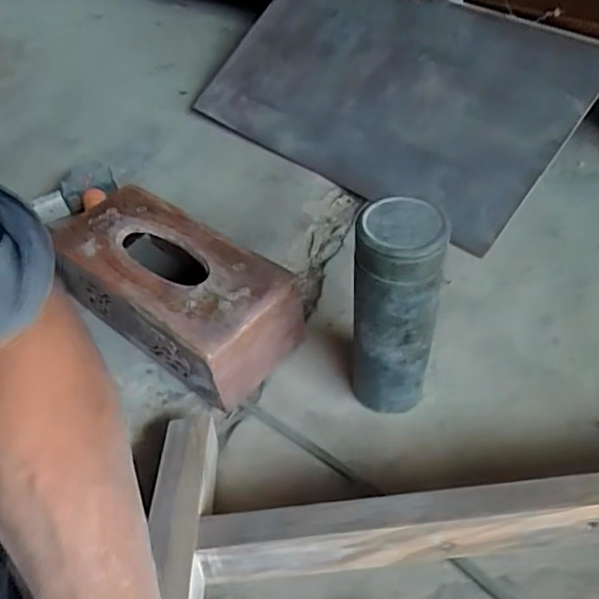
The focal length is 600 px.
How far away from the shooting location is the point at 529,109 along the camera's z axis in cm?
75.5

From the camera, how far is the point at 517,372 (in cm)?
60.8

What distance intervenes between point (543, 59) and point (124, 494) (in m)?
0.776

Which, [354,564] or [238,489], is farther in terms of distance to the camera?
[238,489]

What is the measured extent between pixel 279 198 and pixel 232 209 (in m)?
0.067

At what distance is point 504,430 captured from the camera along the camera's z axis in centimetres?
56.6

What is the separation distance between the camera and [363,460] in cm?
54.7

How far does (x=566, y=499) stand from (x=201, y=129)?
75.4cm

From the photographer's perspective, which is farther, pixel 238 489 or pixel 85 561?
pixel 238 489

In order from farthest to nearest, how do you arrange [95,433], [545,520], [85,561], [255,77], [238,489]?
1. [255,77]
2. [238,489]
3. [545,520]
4. [95,433]
5. [85,561]

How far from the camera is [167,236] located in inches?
25.04

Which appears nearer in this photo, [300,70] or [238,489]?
[238,489]

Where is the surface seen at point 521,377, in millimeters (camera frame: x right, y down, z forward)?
(225, 79, 604)

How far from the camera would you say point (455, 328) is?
64.1 cm

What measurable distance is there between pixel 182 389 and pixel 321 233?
0.283m

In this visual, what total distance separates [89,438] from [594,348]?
52.2 cm

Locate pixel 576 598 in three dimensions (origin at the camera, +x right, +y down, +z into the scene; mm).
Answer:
(215, 233, 465)

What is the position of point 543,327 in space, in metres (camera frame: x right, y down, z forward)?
(0.263, 0.030, 0.643)

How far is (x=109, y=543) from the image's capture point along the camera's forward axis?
284mm

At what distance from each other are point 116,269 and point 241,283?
4.98 inches

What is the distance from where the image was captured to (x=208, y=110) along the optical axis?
981mm

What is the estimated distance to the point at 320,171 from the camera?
84.4 centimetres

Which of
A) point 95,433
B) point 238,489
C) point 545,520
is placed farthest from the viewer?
point 238,489
